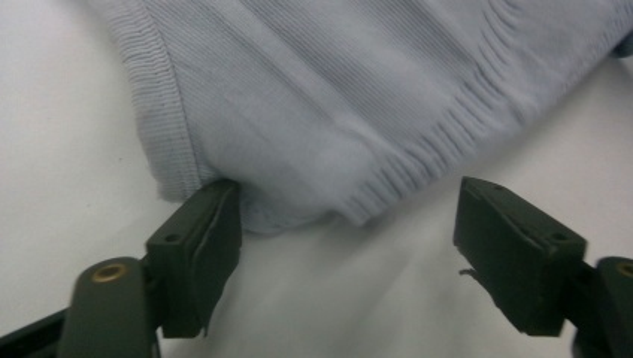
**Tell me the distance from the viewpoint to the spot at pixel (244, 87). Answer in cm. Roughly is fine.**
about 9 centimetres

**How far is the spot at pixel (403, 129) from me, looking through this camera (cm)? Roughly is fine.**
about 10 centimetres

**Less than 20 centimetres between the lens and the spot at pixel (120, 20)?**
yes

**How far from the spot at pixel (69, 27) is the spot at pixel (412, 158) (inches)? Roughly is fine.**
about 6 inches

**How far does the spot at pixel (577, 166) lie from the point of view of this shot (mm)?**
about 153 millimetres

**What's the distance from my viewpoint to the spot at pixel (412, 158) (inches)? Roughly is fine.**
about 4 inches

